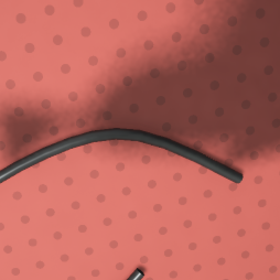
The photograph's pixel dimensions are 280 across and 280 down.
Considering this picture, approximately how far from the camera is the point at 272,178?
0.246 m

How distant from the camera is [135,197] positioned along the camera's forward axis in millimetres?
232

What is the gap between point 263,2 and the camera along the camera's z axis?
0.224m

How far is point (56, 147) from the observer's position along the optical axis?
0.211 m

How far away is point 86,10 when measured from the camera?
0.676 feet

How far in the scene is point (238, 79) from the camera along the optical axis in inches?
9.05

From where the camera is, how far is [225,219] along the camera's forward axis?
0.246m

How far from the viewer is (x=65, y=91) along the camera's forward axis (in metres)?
0.212

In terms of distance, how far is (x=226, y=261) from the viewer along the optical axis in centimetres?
25.2
